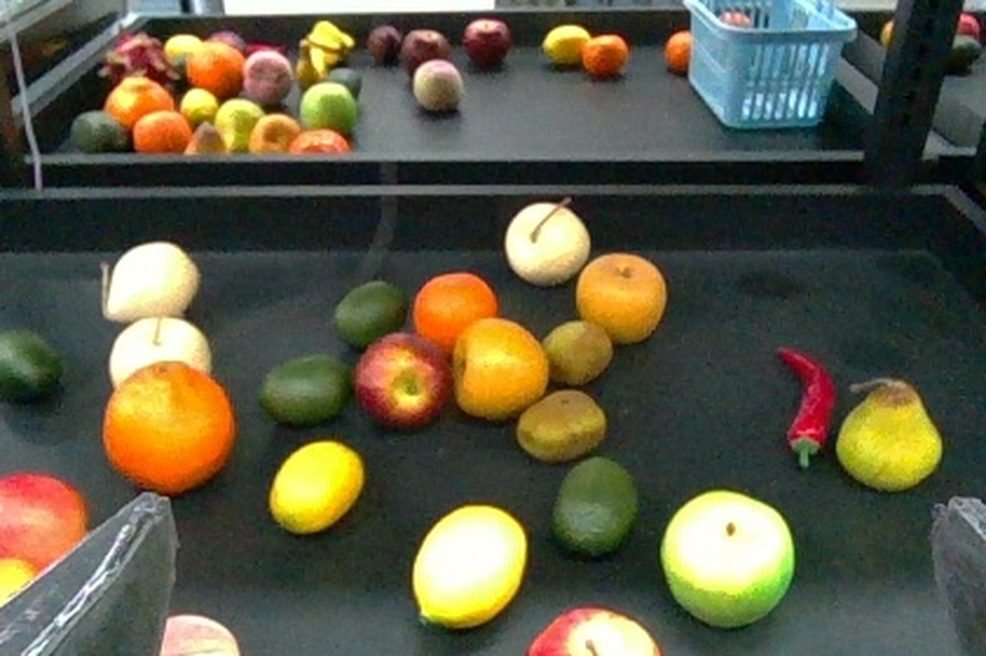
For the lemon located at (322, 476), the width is 0.07 metres.
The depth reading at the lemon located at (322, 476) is 0.66 metres.
